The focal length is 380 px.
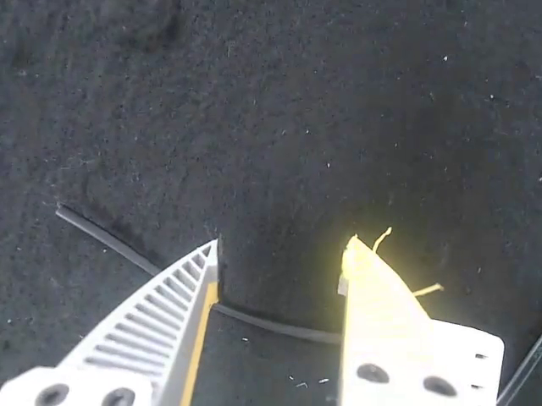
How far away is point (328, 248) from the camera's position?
166 mm

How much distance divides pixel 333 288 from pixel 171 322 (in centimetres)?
9.1

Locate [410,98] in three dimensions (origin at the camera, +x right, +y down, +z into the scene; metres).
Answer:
(0.069, -0.046, 0.178)

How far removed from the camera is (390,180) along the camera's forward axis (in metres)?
0.173

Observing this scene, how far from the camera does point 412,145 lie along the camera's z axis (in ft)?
0.577

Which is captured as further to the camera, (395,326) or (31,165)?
(31,165)

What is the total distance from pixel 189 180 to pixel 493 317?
0.486 feet

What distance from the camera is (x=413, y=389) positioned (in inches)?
2.78

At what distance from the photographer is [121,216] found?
157 mm

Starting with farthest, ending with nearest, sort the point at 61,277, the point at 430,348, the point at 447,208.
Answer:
1. the point at 447,208
2. the point at 61,277
3. the point at 430,348

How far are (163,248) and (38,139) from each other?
0.067 meters

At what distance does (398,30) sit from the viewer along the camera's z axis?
0.181m

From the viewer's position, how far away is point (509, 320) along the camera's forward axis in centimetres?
17.4

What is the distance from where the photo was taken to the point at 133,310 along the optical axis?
0.093 m

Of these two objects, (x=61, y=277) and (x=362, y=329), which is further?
(x=61, y=277)

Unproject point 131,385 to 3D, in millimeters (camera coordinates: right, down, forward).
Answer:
(-23, 34, 70)

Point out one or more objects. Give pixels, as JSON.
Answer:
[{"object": "thin black cable", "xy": [272, 323]}]

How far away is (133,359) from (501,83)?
0.198 m
